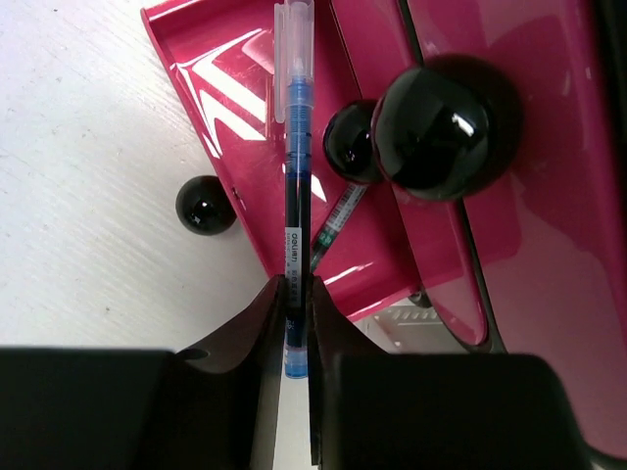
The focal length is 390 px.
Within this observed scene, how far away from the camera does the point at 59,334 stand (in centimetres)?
22.7

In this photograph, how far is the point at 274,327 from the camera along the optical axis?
94 mm

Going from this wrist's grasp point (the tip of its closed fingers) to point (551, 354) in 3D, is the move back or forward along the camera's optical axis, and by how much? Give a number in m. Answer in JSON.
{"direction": "back", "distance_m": 0.050}

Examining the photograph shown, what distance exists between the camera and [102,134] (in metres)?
0.21

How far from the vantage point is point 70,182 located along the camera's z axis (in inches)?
8.34

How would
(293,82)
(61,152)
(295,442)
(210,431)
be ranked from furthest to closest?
(295,442) > (61,152) > (293,82) > (210,431)

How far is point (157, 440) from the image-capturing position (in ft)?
0.10

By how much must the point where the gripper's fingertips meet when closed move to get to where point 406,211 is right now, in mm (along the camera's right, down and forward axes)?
(45, -29, 12)

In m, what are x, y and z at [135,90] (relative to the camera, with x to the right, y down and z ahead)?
(-0.097, -0.082, 0.208)

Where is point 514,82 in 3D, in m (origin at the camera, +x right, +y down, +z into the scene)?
(0.039, -0.030, 0.073)

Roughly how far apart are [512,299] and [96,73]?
0.734 ft

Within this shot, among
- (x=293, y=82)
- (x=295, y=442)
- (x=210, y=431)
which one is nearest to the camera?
(x=210, y=431)

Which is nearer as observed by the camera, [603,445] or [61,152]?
[603,445]

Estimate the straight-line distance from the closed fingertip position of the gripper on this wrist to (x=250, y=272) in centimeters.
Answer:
9.5

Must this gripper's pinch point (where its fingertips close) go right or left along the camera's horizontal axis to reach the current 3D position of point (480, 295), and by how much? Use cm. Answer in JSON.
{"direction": "right", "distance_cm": 6.2}

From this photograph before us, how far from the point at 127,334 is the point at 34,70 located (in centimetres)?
15.4

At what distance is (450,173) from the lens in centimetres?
7.8

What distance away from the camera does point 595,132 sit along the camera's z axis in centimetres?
6.1

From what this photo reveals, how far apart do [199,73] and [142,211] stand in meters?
0.08

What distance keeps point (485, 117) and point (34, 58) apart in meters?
0.23

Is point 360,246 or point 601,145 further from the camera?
point 360,246

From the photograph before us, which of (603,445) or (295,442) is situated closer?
(603,445)

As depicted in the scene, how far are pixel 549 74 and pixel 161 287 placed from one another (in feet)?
0.72

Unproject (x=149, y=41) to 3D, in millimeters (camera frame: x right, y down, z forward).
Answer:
(-88, -107, 204)

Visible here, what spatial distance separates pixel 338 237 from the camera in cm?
22.9

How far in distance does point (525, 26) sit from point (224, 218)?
5.97 inches

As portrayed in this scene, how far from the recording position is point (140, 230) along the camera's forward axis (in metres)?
0.22
